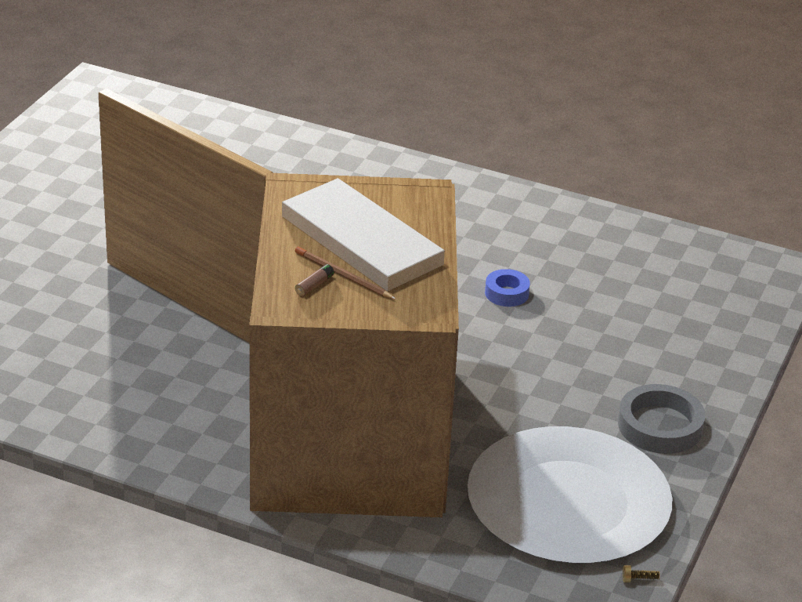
Operator: Guess how far the plate at (569,494) is from the lens. Measure in m. Reply in plain English.
Robot: Seen from the camera, the plate at (569,494) lies at a depth of 2.30 m.
Operator: The box at (363,233) — depth in m? Reply in plain English.
Robot: The box at (363,233) lies at roughly 2.22 m from the camera.
Operator: Looking at this photo, what's the depth of the bolt at (638,574) in m? Reply in plain English.
Robot: By my estimate, the bolt at (638,574) is 2.19 m from the camera.
Operator: Estimate, in the real 3D scene, the distance from the box at (363,233) to the bolt at (638,574). Measure in m. Reply in plain English.
Robot: The estimated distance from the bolt at (638,574) to the box at (363,233) is 0.48 m.
Operator: How long would a straight line from the point at (524,534) to the plate at (569,494) be in m? Reply in plain English.
Robot: The distance from the point at (524,534) to the plate at (569,494) is 0.10 m.
Operator: Report the point-to-point distance between the point at (477,485) and the point at (279,456). Measure in m. Reply in plain English.
Robot: In the real scene, the point at (477,485) and the point at (279,456) are separated by 0.24 m, point to point.
Operator: What is the distance between the camera and the point at (438,339) in m? Reply in plain English.
Robot: The camera is separated from the point at (438,339) by 2.12 m.
